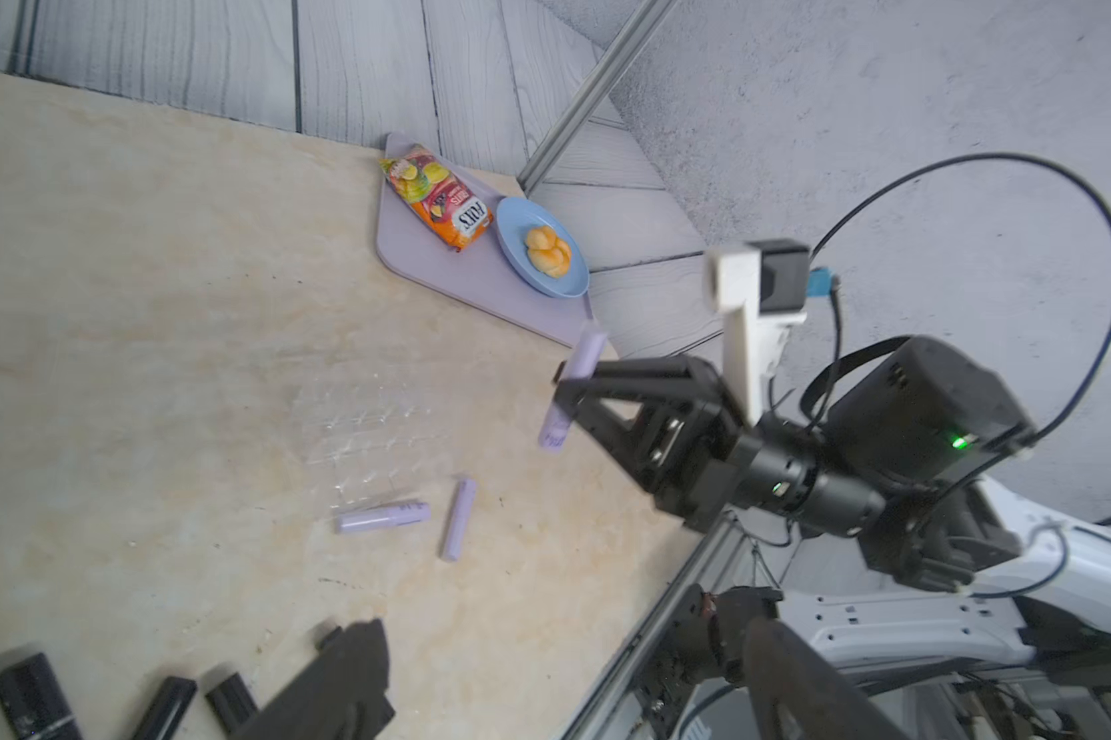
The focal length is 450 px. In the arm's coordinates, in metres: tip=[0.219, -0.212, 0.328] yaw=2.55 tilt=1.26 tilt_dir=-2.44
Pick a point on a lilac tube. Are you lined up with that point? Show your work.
Lilac tube: at (401, 513)
Spot straight below the gripper: (233, 726)
Offset right in the image ≈ 0.075 m
Offset up in the image ≈ 0.149 m
Image right, in the arm's axes = (cos(yaw), sin(yaw)) = (cos(2.55), sin(2.55)) = (-0.830, 0.558)
Image up, in the arm's axes = (-sin(yaw), cos(yaw)) = (-0.558, -0.830)
Move = offset right · image right + offset up · image up = 0.075 · (-0.830, 0.558) + 0.149 · (-0.558, -0.830) = (-0.145, -0.082) m
Target = tip + move = (0.219, -0.212) + (-0.145, -0.082) = (0.074, -0.294) m
Distance to move = √((-0.145)² + (-0.082)²) = 0.167 m
Lined up (within 0.02 m)? 0.167 ≥ 0.02, so no
